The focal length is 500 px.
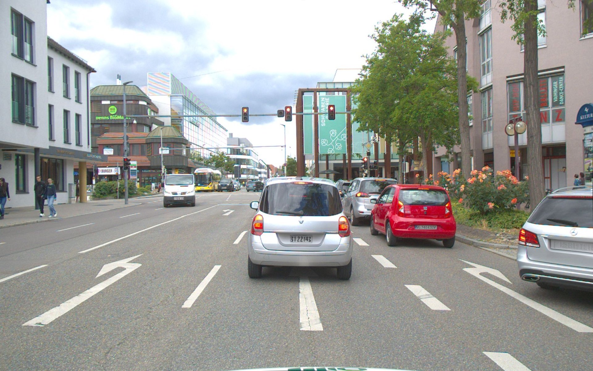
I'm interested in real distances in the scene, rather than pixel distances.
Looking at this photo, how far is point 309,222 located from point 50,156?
30.8 metres

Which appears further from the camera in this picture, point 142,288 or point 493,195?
point 493,195

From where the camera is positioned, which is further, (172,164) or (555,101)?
(172,164)

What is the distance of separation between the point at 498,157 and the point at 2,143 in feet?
90.7

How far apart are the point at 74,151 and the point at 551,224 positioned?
37687 millimetres

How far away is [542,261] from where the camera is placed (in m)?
6.67

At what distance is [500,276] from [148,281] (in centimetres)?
570

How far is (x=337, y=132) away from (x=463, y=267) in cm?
5729

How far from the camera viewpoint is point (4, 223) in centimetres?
1949

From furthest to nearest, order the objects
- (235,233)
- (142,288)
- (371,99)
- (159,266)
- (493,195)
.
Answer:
(371,99) → (493,195) → (235,233) → (159,266) → (142,288)

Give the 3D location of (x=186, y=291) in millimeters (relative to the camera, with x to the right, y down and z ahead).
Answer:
(-1595, 1433, 6893)

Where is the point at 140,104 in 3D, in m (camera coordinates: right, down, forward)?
(-25.57, -11.81, 79.05)

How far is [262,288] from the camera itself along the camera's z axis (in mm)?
7446

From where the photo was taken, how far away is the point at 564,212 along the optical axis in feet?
23.8

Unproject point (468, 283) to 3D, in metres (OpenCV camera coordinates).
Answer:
(2.57, 1.48, 7.68)

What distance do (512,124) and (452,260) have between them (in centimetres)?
1371

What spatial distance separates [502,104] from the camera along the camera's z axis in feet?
99.8

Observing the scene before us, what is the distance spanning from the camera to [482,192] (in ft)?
50.2

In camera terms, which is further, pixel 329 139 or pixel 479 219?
pixel 329 139

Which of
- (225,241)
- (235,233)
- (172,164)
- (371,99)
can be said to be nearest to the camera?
(225,241)

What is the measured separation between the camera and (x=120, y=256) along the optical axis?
9.81 meters

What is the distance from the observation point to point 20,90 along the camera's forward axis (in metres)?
26.0

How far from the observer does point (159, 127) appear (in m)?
74.0
